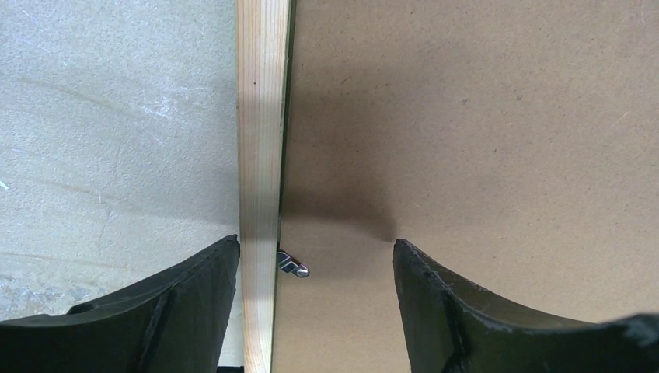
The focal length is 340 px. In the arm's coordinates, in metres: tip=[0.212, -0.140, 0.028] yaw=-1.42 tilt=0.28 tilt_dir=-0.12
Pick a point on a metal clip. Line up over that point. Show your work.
Metal clip: pixel (291, 266)
Spot straight below the gripper: (309, 225)
Gap right in the picture ≈ -0.009 m
Gap up in the picture ≈ -0.027 m
Picture right, in the arm's axes = (cos(yaw), sin(yaw)) = (cos(-1.42), sin(-1.42)) = (0.150, -0.989)
Picture up, in the arm's axes = (-sin(yaw), cos(yaw)) = (0.989, 0.150)
Move = gap right · picture right + gap up · picture up = -0.009 · (0.150, -0.989) + (-0.027) · (0.989, 0.150) = (-0.028, 0.005) m
Target = tip + move = (0.212, -0.140) + (-0.028, 0.005) = (0.184, -0.135) m
Distance to move = √((-0.028)² + 0.005²) = 0.028 m
Lined up to begin with (within 0.02 m)? 0.028 ≥ 0.02, so no
